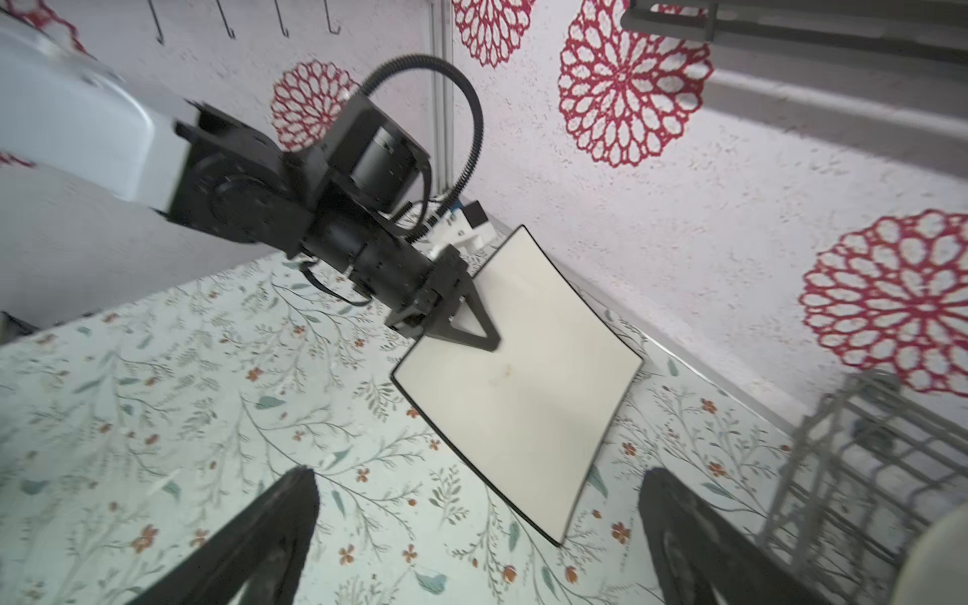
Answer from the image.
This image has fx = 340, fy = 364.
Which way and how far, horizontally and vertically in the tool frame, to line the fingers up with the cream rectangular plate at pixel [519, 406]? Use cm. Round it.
right: 4 / down: 16
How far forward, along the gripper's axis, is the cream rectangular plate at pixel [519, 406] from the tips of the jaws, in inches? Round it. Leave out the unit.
8
